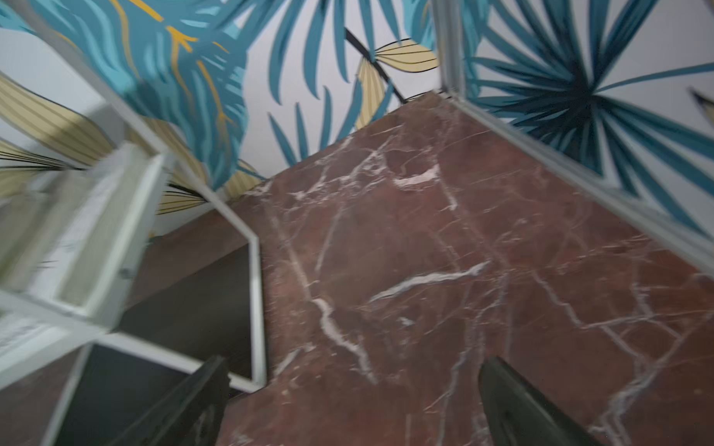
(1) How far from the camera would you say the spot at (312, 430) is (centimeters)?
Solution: around 23.7 centimeters
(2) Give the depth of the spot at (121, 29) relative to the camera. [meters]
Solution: around 0.355 meters
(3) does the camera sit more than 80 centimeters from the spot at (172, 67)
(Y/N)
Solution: N
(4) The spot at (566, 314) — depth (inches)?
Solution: around 8.9 inches
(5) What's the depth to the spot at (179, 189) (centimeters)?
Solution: around 50.8 centimeters
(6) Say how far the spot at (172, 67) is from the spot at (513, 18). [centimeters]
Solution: around 50.0 centimeters
